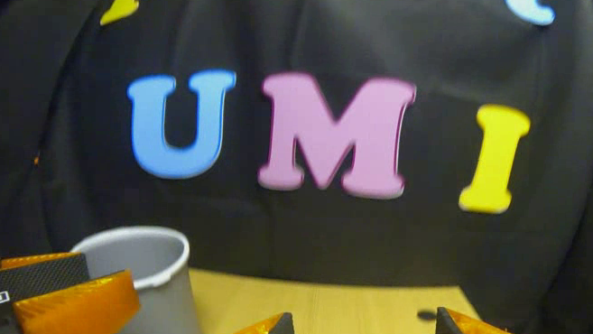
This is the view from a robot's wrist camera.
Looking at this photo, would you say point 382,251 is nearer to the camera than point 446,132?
No.
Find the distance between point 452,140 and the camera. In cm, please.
It's about 43.0 centimetres away.
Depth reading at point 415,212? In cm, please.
Approximately 46.8 centimetres.
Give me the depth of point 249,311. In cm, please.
Roughly 44.3 centimetres.
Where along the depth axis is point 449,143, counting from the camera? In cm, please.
Looks like 43.2 centimetres.
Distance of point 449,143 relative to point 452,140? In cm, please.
Roughly 0.7 centimetres.
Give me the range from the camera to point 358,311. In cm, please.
Around 44.6 centimetres.
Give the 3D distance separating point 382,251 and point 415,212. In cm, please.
The distance is about 10.7 centimetres.
